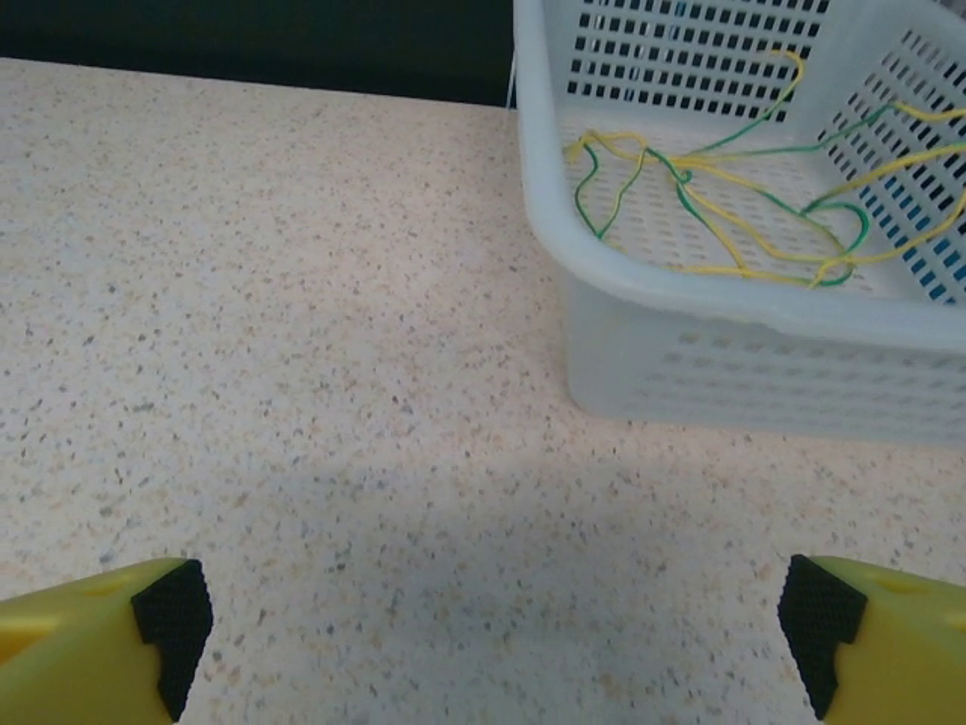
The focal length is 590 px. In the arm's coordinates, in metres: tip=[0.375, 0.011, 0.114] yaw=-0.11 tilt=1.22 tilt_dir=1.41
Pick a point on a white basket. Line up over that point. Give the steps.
White basket: pixel (861, 358)
Where the gripper would land: below the picture
Gap right in the picture ≈ 0.118 m
Gap up in the picture ≈ 0.087 m
Picture right, in the arm's axes = (cos(yaw), sin(yaw)) = (cos(-0.11), sin(-0.11)) = (0.994, -0.110)
Picture up, in the arm's axes = (-sin(yaw), cos(yaw)) = (0.110, 0.994)
Move = gap right · picture right + gap up · picture up = 0.118 · (0.994, -0.110) + 0.087 · (0.110, 0.994) = (0.127, 0.073) m
Target = tip + move = (0.375, 0.011) + (0.127, 0.073) = (0.502, 0.084) m
Distance to move = √(0.127² + 0.073²) = 0.146 m
Lined up already (within 0.02 m)? 0.146 ≥ 0.02, so no
